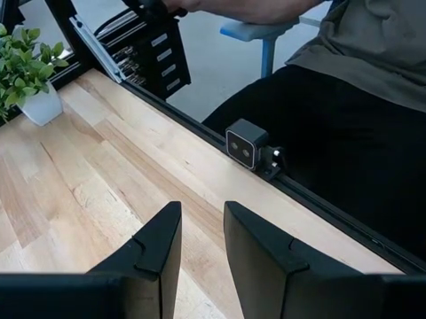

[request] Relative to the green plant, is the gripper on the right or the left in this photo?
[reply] right
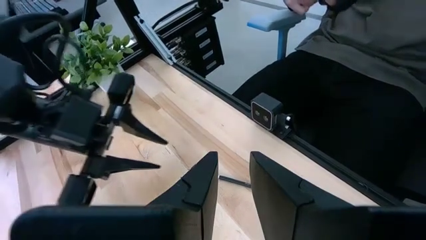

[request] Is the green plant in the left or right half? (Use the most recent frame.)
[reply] left
